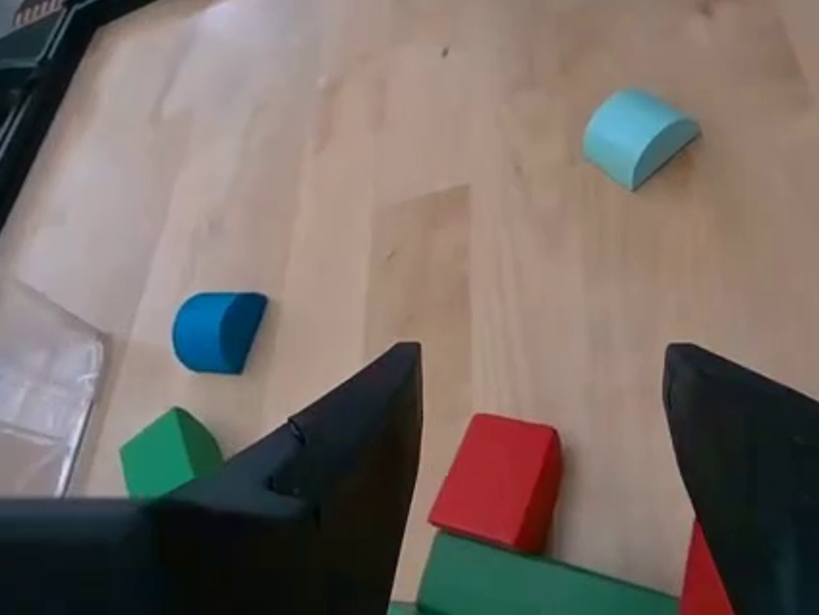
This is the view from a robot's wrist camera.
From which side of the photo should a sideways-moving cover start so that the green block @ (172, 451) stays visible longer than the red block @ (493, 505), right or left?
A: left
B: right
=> B
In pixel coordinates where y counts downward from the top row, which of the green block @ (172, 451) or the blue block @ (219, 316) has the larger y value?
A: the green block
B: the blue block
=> A
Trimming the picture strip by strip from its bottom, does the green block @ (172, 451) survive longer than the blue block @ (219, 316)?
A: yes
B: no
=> B
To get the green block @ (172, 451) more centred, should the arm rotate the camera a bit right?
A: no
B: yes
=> A
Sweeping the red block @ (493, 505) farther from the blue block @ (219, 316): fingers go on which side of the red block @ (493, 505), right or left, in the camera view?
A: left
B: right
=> A
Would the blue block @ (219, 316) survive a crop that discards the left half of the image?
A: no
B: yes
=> A
